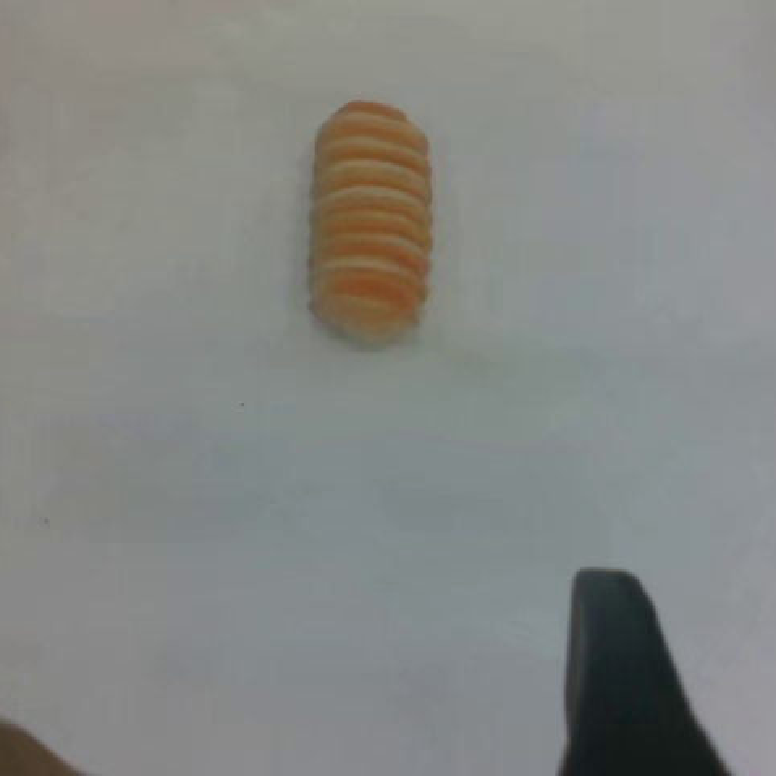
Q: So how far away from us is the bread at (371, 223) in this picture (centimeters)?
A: I'd say 48.9 centimeters.
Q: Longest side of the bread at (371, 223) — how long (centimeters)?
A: 13.6 centimeters.
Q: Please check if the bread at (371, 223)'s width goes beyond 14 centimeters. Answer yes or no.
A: No
